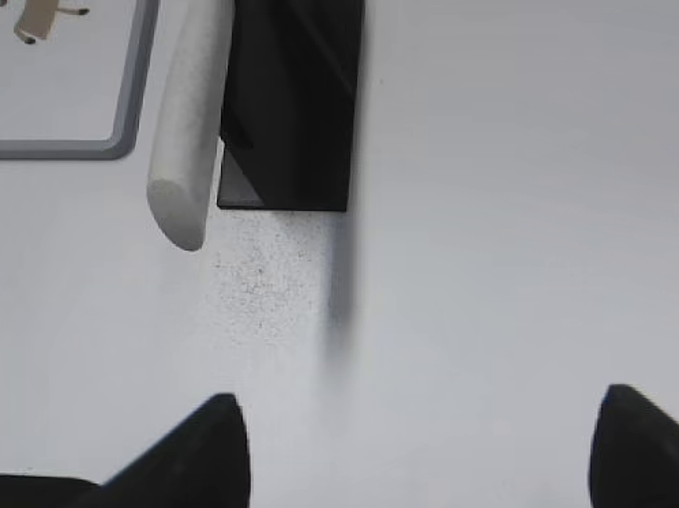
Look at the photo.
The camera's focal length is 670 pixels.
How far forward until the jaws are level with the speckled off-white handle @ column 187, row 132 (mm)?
approximately 155 mm
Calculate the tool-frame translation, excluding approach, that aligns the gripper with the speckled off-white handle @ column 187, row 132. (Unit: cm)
left by 8.4 cm and up by 2.7 cm
